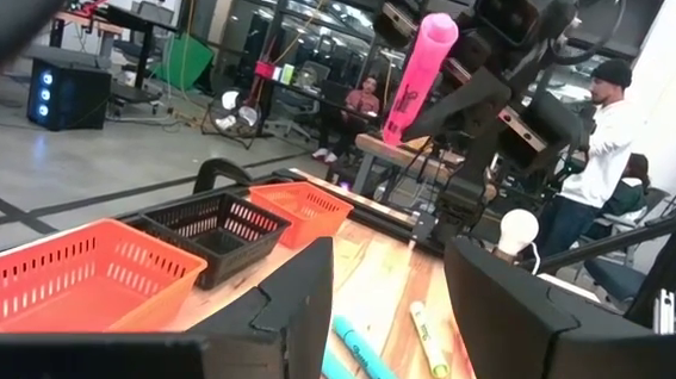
Prompt: From fingertips to the raised highlighter, what's the distance in centimetres?
Response: ~13.1 centimeters

